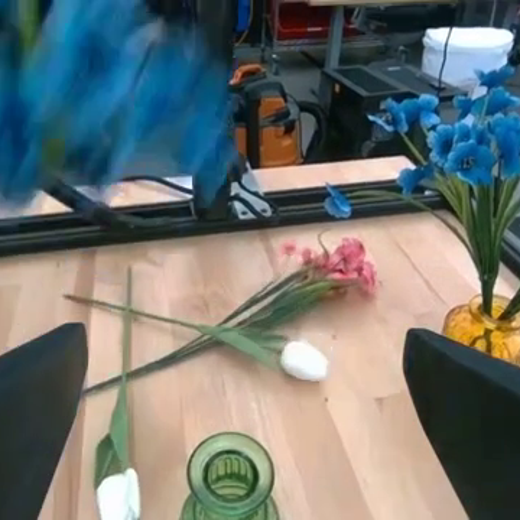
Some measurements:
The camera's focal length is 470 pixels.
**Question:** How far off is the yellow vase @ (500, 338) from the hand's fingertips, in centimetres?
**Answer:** 38.7 cm.

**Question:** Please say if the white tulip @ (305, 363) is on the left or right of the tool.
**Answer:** Right.

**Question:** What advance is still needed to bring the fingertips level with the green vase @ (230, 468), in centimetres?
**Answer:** 12.0 cm.

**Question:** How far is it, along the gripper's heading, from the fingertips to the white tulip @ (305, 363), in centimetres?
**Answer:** 30.5 cm.

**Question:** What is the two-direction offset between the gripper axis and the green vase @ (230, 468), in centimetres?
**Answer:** Right 0.4 cm and down 15.6 cm.

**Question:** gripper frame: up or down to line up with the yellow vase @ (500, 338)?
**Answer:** Down.

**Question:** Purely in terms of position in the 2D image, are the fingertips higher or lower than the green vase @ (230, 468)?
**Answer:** Higher.

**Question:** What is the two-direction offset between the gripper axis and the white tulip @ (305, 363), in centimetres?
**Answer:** Right 8.8 cm and down 20.2 cm.

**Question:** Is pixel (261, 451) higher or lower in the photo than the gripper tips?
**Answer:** Lower.

